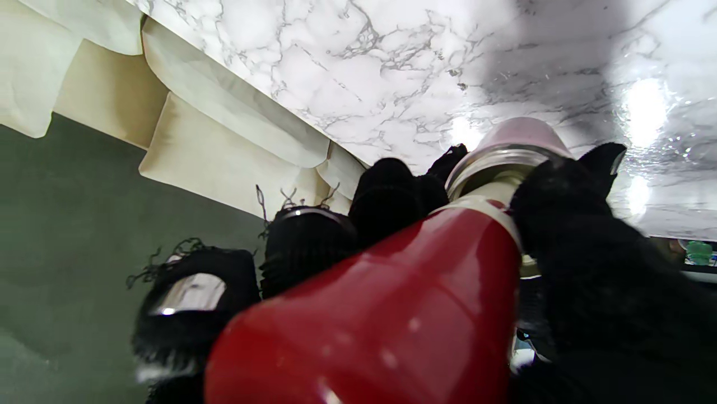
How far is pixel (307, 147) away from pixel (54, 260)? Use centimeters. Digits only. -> 50.0
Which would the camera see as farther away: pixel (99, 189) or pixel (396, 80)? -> pixel (99, 189)
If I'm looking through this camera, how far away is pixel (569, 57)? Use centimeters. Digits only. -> 26.7
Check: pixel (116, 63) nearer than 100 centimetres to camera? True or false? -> True
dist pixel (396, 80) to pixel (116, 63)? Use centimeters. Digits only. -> 41.6
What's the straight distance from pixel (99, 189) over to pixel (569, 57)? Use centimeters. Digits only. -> 60.3
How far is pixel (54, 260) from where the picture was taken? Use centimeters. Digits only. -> 41.4
